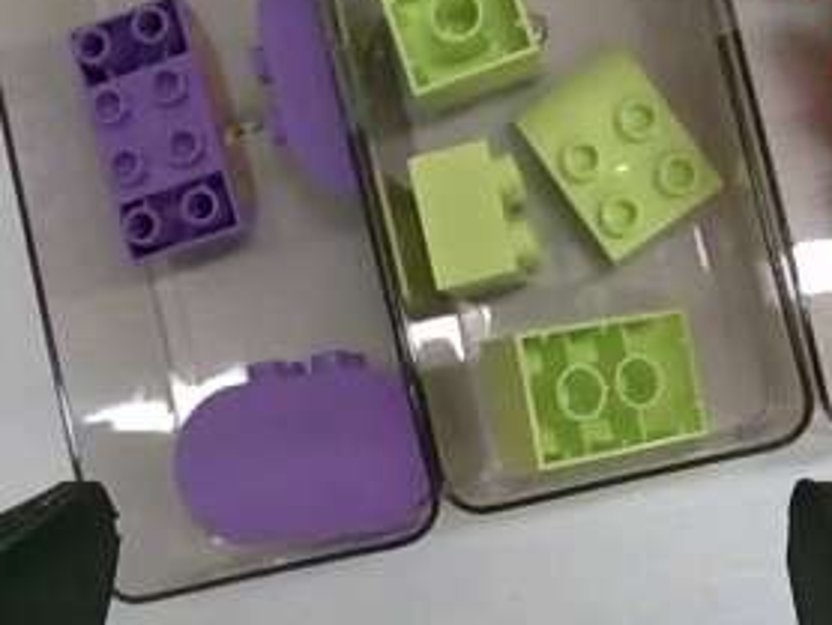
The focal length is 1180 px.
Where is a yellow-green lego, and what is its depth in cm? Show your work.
Location: (609, 136)
Edge pixels: (568, 81), (670, 226)
Size in pixels = sqrt((670 - 568)^2 + (226 - 81)^2) = 177 px
Actual size ≈ 4.2 cm
Depth = focal length * actual size / size in pixels = 1180 * 4.2 / 177 = 28.0 cm
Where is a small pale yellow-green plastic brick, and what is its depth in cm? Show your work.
Location: (468, 189)
Edge pixels: (457, 148), (493, 290)
Size in pixels = sqrt((493 - 457)^2 + (290 - 148)^2) = 146 px
Actual size ≈ 3.3 cm
Depth = focal length * actual size / size in pixels = 1180 * 3.3 / 146 = 26.7 cm
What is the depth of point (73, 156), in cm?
31.7
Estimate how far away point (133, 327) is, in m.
0.313
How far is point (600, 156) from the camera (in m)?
0.270
